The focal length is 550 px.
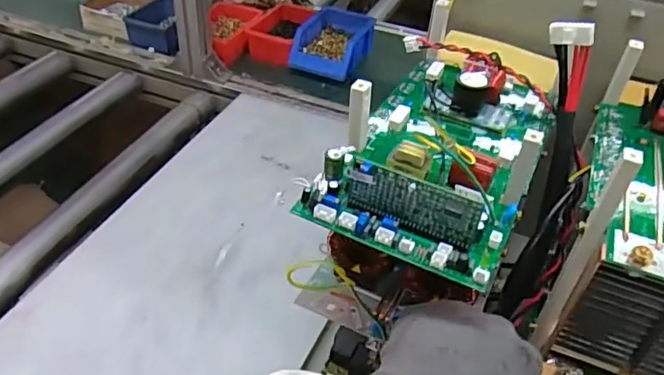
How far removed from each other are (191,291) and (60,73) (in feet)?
1.919

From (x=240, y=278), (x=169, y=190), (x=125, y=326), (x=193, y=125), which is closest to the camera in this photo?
(x=125, y=326)

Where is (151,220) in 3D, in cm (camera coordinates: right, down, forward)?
(-21.3, 3.9, 65.4)

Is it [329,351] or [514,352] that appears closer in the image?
[514,352]

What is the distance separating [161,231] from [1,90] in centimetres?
47.7

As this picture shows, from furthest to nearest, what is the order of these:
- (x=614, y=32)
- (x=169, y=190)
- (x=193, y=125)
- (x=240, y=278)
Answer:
1. (x=193, y=125)
2. (x=169, y=190)
3. (x=240, y=278)
4. (x=614, y=32)

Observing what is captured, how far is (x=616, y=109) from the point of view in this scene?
452 millimetres

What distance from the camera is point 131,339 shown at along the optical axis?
0.541 metres

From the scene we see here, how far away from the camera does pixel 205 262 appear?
0.627 meters

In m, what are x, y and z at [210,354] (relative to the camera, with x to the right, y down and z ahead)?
(-0.119, 0.163, 0.545)

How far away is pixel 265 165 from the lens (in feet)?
2.529

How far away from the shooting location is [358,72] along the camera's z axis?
3.216ft

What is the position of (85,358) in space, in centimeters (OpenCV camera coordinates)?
(-23.1, 16.0, 52.2)

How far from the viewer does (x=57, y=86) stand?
0.971 meters

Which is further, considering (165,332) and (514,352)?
(165,332)

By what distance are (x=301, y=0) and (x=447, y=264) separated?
0.958 m

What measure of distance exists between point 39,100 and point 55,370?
0.597m

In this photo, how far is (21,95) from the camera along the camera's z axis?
36.41 inches

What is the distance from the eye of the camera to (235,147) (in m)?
0.795

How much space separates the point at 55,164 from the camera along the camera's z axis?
126.3 centimetres

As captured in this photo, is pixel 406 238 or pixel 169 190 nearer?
pixel 406 238

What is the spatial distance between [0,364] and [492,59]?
52.0cm

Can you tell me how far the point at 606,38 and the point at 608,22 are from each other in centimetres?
1.5
